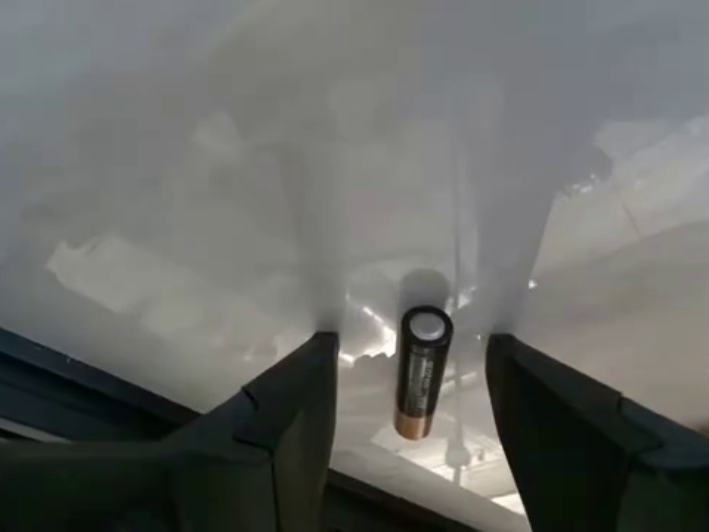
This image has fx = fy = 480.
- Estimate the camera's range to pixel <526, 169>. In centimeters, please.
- 7.2 centimeters
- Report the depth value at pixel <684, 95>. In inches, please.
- 2.5 inches
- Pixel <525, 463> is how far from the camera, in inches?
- 3.3 inches
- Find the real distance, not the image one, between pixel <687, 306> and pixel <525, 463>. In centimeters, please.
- 4.5 centimeters
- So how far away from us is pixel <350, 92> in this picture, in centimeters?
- 6.5 centimeters
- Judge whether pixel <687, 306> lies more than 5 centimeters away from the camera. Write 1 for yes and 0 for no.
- 1
